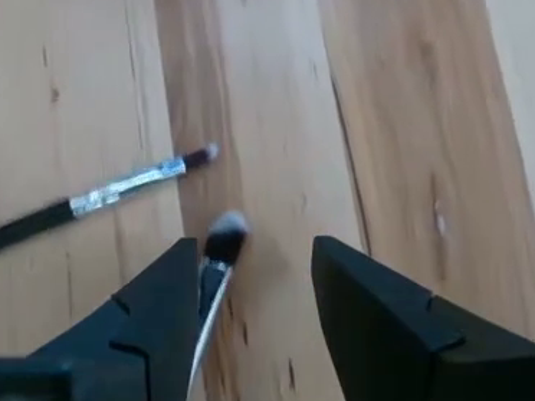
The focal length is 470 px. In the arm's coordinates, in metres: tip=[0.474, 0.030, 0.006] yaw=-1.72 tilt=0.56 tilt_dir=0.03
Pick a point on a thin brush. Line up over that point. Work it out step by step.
Thin brush: at (68, 210)
Where the gripper would land: (265, 254)
Error right in the picture ≈ -0.050 m
Error up in the picture ≈ 0.012 m
Picture right, in the arm's axes = (cos(yaw), sin(yaw)) = (cos(-1.72), sin(-1.72)) = (-0.149, -0.989)
Picture up, in the arm's axes = (-sin(yaw), cos(yaw)) = (0.989, -0.149)
Move = error right × picture right + error up × picture up = -0.050 × (-0.149, -0.989) + 0.012 × (0.989, -0.149) = (0.019, 0.048) m
Target = tip + move = (0.474, 0.030) + (0.019, 0.048) = (0.493, 0.078) m
Length of the move = √(0.019² + 0.048²) = 0.052 m
Lined up already (within 0.02 m)? 0.052 ≥ 0.02, so no
